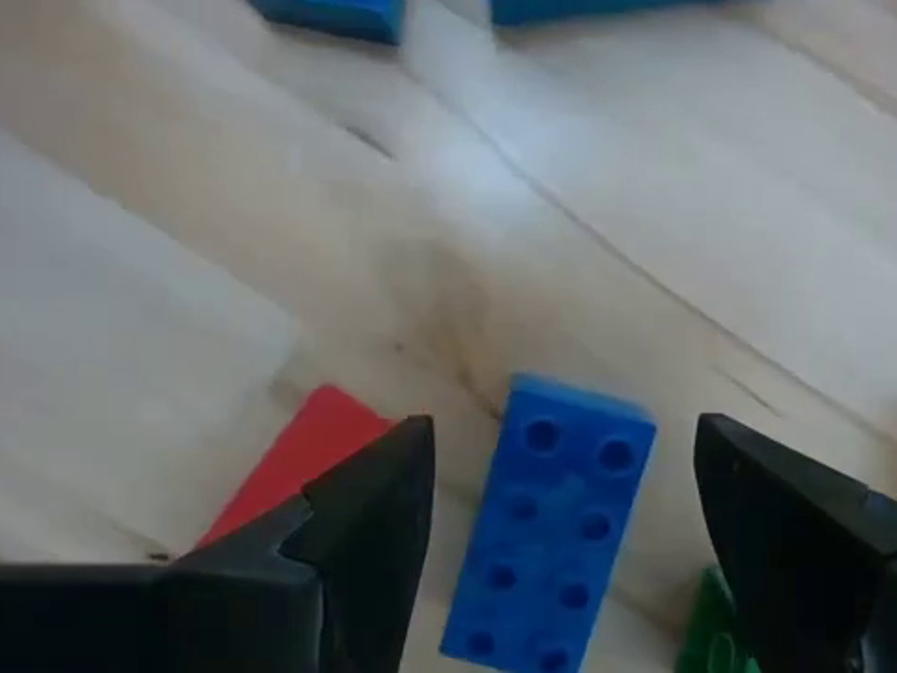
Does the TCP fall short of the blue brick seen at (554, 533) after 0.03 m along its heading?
No
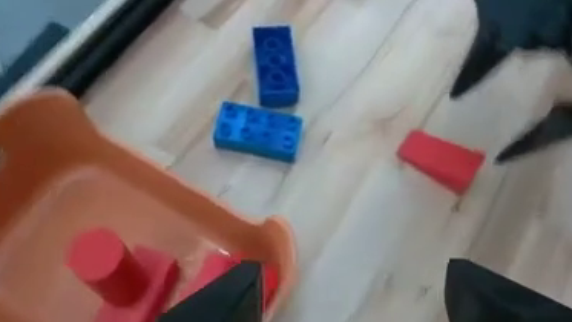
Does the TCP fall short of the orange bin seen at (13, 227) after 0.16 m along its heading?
Yes
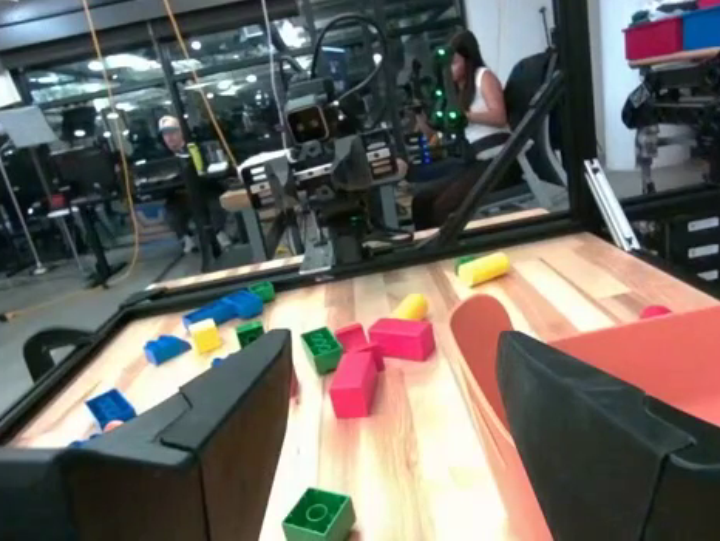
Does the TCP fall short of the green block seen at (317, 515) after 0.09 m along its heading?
Yes
